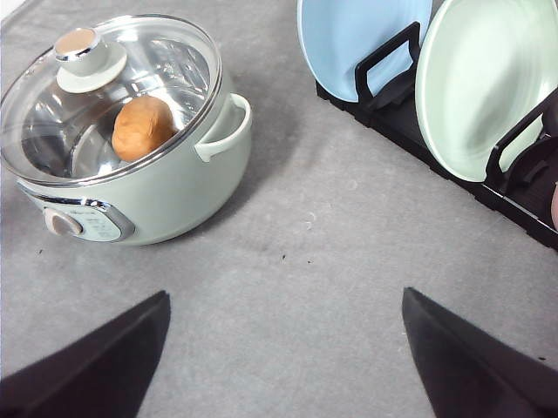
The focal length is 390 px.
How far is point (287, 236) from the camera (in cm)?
43.7
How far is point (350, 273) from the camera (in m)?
0.40
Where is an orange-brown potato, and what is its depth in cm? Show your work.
Pixel: (144, 125)
Endpoints: (112, 145), (168, 107)
Size in pixels = sqrt((168 - 112)**2 + (145 - 107)**2) = 68 px
True size ~ 7.6 cm
Depth = focal length * true size / size in pixels = 390 * 7.6 / 68 = 43.6 cm
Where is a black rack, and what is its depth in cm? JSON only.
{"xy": [520, 192], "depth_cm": 41.2}
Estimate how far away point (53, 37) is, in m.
0.73
